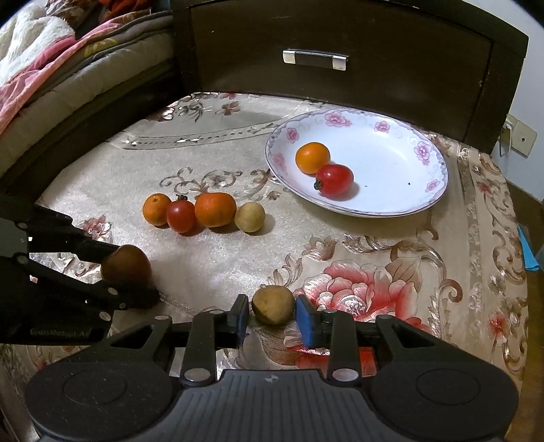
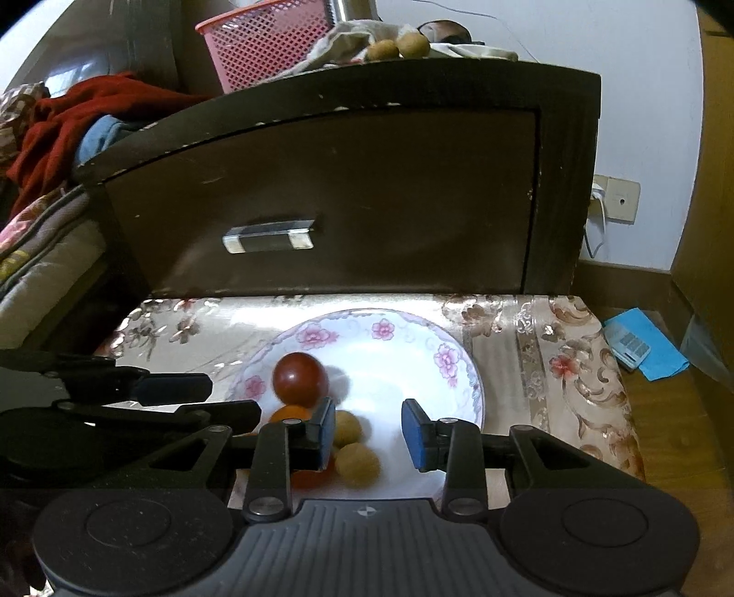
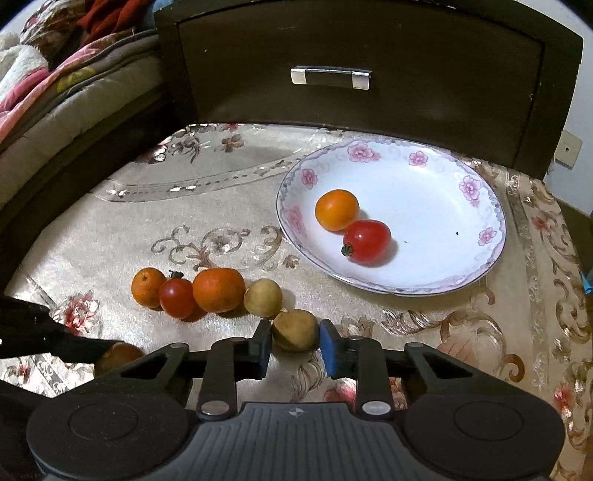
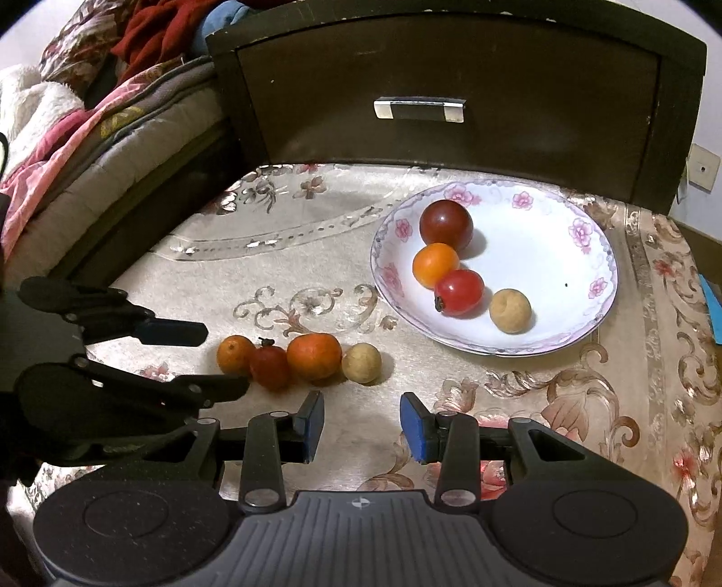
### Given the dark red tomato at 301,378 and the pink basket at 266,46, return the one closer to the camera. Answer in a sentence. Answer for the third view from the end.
The dark red tomato is in front.

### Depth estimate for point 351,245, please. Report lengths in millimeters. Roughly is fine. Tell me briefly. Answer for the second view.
Around 283 mm.

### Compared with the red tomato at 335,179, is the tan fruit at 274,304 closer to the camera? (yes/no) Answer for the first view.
Yes.

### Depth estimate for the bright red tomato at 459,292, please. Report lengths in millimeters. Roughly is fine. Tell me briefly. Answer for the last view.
197 mm, roughly.

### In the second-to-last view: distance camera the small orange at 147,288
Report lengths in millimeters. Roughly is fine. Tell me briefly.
173 mm, roughly.

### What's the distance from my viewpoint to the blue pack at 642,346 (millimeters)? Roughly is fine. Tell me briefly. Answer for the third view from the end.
Depth: 533 mm.

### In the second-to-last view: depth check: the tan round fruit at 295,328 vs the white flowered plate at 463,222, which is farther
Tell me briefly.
The white flowered plate, by depth.

